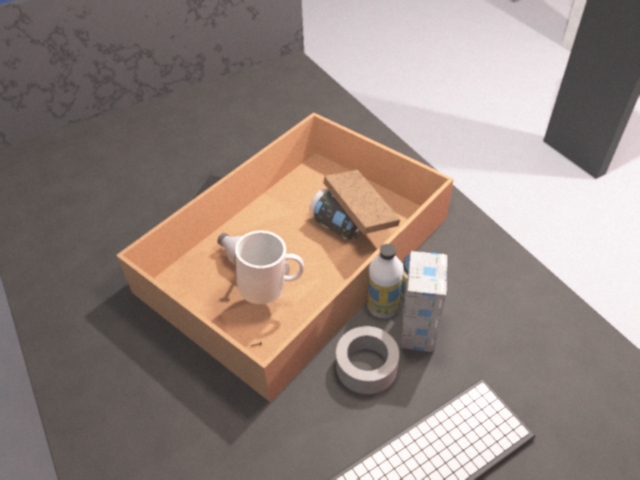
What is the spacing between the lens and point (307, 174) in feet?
4.879

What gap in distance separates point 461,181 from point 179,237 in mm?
1407

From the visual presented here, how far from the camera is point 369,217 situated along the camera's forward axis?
1231mm

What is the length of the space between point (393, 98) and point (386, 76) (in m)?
0.190

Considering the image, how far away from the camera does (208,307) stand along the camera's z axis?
1.214m

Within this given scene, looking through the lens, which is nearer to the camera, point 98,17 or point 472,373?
point 472,373

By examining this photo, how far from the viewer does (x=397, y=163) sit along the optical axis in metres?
1.364

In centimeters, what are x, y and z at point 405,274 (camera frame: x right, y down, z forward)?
(16.8, 6.8, 116.3)

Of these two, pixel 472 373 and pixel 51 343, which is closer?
pixel 472 373

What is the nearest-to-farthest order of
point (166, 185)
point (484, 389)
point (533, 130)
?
point (484, 389), point (166, 185), point (533, 130)

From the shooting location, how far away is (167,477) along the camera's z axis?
98.2 centimetres

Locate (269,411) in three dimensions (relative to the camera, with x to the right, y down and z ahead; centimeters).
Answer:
(-9.0, 30.7, 105.7)

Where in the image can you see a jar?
(332, 215)

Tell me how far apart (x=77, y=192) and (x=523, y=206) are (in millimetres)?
1585

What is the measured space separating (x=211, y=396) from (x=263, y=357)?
0.393 feet

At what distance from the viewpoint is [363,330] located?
111.1 centimetres

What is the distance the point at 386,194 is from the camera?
4.688 feet

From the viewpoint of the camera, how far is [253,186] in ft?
4.588
